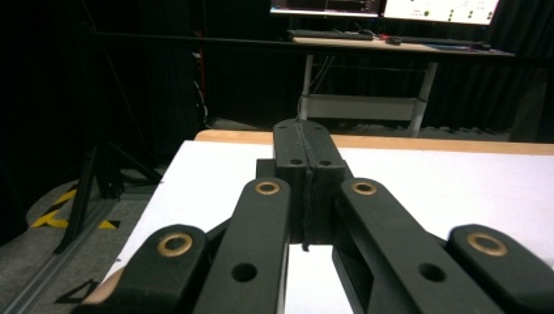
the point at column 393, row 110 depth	1.89 m
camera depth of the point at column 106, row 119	1.27 m
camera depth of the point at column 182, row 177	0.38 m
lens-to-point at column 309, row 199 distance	0.09 m
